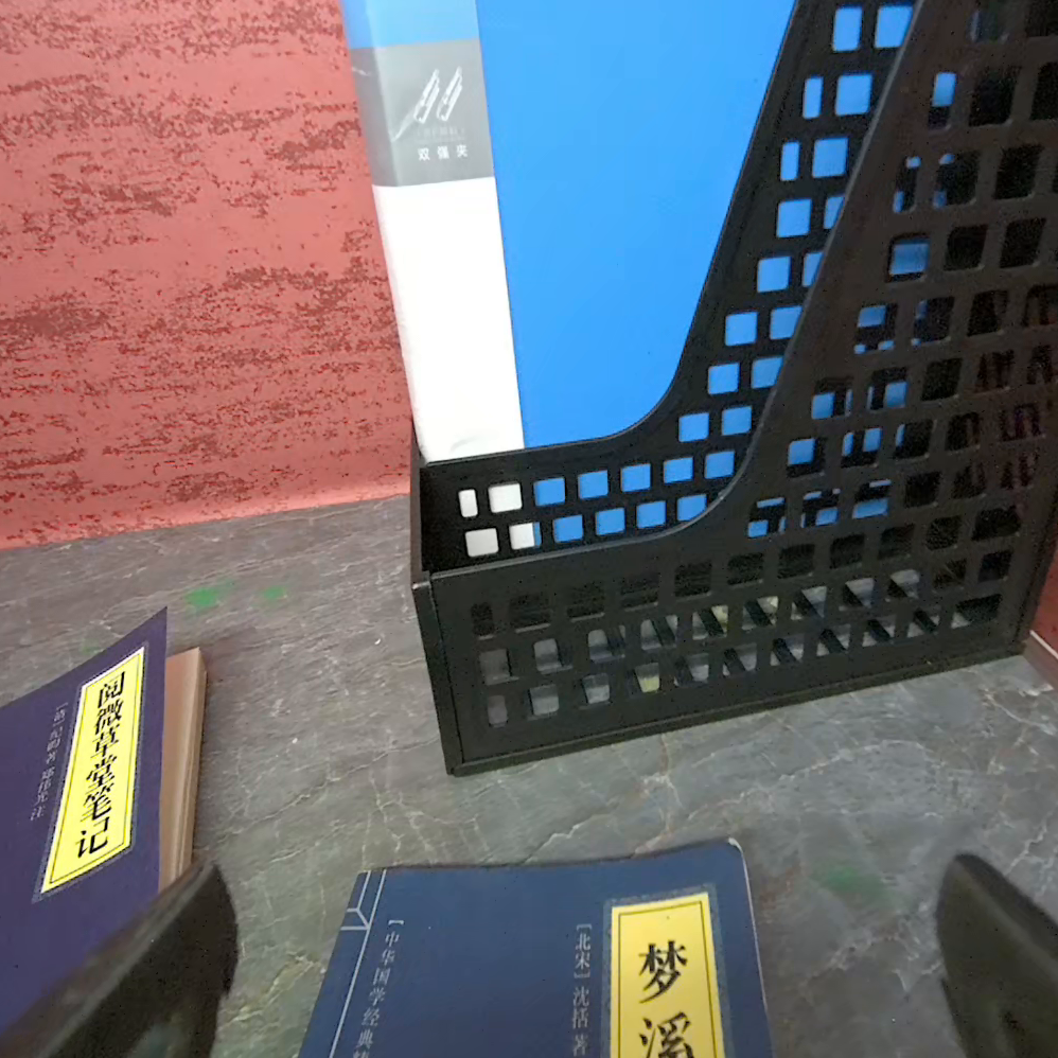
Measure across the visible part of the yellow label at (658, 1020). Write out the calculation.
Physical size ≈ 3.0 cm
Edge pixels: (610, 1021), (721, 1019)
Size in pixels = √((721 − 610)² + (1021 − 1019)²) = 111 px
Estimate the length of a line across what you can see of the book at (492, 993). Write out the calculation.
Physical size ≈ 13.1 cm
Edge pixels: (320, 993), (762, 993)
Size in pixels = 762 − 320 = 442 px
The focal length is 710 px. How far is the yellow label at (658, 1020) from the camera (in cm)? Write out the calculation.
Distance from the camera = focal length × physical size / size in pixels = 710 × 3.0 / 111 = 19.2 cm
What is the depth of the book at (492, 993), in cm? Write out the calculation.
Distance from the camera = focal length × physical size / size in pixels = 710 × 13.1 / 442 = 21.0 cm
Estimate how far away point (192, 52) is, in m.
0.376
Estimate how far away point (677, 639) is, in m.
0.279
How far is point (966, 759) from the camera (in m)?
0.278
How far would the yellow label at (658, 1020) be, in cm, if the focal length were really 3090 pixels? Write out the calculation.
Distance from the camera = focal length × physical size / size in pixels = 3090 × 3.0 / 111 = 83.5 cm
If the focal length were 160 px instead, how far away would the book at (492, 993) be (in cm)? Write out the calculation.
Distance from the camera = focal length × physical size / size in pixels = 160 × 13.1 / 442 = 4.7 cm
